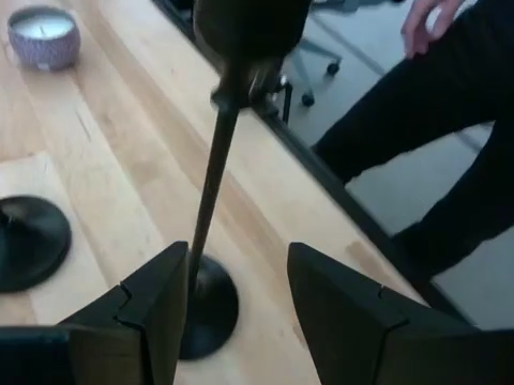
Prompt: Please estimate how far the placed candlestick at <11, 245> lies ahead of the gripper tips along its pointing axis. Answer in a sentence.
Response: Projected onto the approach axis, the distance from the fingertips to the placed candlestick at <11, 245> comes to 0.10 m.

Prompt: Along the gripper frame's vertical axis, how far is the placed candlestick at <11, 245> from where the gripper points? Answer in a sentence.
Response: In the tool frame, the vertical correction needed to align with the placed candlestick at <11, 245> is 0.05 m down.

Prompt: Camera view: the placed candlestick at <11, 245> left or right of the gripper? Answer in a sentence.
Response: Relative to the gripper, the placed candlestick at <11, 245> is on the left.

